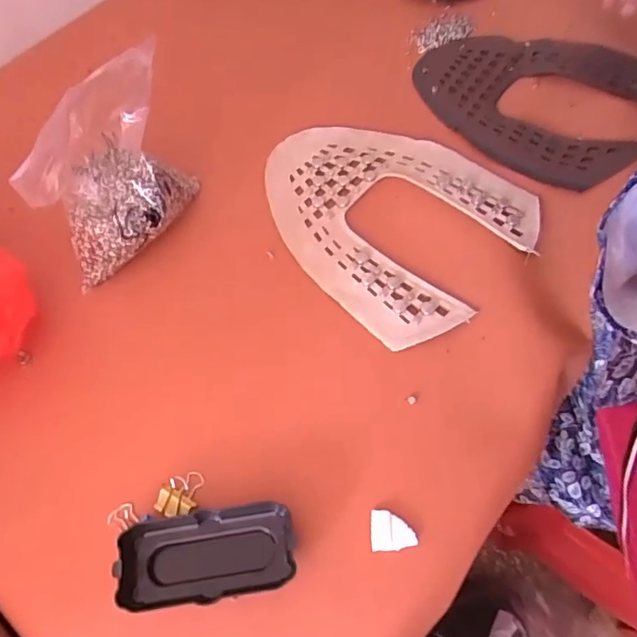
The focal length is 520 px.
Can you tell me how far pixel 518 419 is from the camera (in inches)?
14.54

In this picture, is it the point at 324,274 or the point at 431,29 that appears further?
the point at 431,29

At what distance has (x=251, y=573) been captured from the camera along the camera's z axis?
33.2 cm

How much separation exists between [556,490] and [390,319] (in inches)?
9.88

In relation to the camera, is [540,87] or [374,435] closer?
[374,435]

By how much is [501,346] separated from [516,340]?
12mm

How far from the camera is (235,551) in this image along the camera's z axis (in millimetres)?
341

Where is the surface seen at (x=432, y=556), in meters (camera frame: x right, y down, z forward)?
(0.073, 0.153, 0.331)

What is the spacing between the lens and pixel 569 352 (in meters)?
0.388

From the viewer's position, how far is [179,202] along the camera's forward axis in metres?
0.469

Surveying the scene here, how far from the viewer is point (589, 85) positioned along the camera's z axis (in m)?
0.505

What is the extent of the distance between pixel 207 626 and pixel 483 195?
40.2 centimetres

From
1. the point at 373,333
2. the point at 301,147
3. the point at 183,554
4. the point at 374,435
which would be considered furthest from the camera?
the point at 301,147

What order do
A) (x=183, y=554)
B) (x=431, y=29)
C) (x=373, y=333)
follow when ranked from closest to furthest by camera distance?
(x=183, y=554) → (x=373, y=333) → (x=431, y=29)

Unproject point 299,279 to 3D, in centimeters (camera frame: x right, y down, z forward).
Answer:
(-1.7, -3.4, 45.0)

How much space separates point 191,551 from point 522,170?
420mm

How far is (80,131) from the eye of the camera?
38.8 cm

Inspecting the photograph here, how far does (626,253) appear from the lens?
0.323m

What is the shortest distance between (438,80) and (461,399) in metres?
0.345

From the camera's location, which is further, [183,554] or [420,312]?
[420,312]

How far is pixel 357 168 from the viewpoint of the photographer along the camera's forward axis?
49.5 cm

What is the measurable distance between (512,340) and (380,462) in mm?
141

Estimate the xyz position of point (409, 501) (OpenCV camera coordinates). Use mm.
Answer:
(61, 124, 348)
